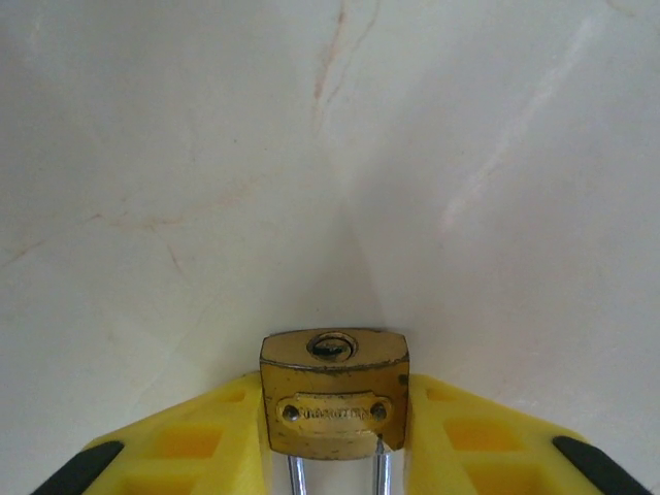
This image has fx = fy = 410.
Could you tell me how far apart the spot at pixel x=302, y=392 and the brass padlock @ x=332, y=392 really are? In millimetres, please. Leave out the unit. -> 6
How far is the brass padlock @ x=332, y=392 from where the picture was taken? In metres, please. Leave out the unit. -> 0.077
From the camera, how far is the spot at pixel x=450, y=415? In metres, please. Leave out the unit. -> 0.072
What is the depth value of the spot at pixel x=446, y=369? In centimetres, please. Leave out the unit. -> 9.4
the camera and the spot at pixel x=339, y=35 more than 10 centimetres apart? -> No.
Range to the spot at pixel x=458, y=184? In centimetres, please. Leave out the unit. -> 7.5
